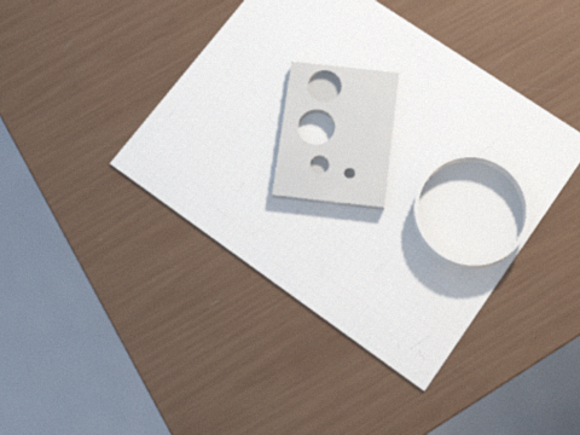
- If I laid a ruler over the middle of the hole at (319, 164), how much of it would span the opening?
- 0.020 m
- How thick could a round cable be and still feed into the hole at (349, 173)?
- 0.011 m
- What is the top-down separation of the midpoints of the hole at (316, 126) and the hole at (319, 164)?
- 0.040 m
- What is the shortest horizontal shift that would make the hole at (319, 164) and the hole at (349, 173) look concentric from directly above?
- 0.031 m
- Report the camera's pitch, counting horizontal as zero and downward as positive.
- 76 deg
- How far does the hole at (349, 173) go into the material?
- 0.008 m
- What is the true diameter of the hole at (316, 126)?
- 0.038 m
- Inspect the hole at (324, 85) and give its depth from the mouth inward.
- 0.006 m
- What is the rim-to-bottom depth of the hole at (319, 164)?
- 0.006 m
